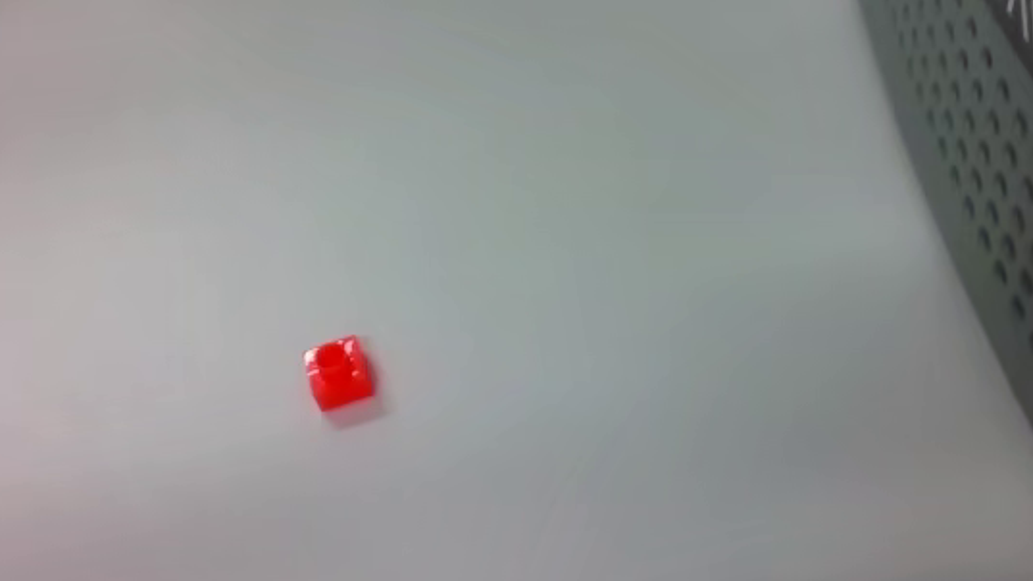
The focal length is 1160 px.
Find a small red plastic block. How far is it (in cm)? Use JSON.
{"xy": [339, 372], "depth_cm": 31.7}
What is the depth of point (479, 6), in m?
0.42
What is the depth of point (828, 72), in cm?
37.5
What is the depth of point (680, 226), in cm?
34.5
